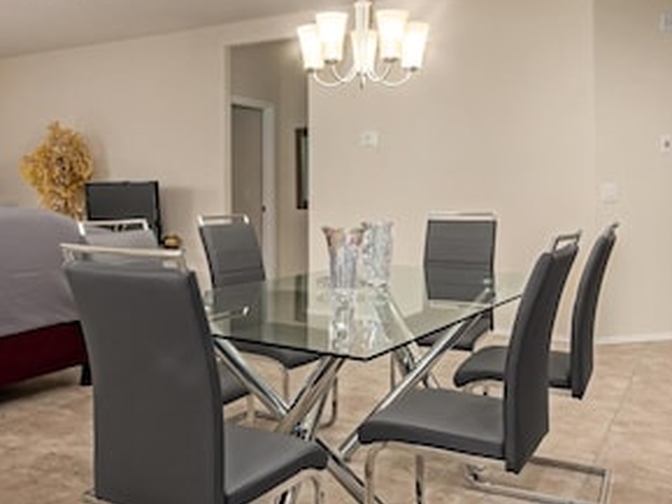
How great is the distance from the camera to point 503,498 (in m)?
2.78

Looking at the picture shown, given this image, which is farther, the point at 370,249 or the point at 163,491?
the point at 370,249

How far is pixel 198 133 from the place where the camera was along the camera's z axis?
22.3 feet

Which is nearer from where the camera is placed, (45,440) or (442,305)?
(442,305)

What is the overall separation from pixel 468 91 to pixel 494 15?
22.9 inches

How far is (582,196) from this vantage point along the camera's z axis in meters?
5.13

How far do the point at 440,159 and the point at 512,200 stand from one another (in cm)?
63

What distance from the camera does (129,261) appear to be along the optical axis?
177cm

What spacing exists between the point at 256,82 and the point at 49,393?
4.28m

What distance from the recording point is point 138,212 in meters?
6.88

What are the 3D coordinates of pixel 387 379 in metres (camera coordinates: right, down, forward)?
(0.28, 0.72, 4.32)

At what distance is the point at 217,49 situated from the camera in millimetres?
6577

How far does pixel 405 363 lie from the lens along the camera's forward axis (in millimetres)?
2857

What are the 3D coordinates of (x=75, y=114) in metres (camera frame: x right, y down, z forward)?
(-2.75, -1.45, 7.49)

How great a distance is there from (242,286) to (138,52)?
462cm

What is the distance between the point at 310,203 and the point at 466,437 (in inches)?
169

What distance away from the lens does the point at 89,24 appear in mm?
6420

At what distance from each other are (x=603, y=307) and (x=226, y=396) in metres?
3.46

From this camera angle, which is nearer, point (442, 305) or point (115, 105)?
point (442, 305)

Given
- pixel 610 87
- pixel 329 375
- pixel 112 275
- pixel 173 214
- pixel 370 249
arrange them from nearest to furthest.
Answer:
pixel 112 275, pixel 329 375, pixel 370 249, pixel 610 87, pixel 173 214

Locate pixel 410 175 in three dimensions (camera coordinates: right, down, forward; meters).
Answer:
(0.57, -0.61, 5.73)

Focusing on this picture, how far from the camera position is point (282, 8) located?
5.93m

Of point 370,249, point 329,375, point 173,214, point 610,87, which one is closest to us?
point 329,375
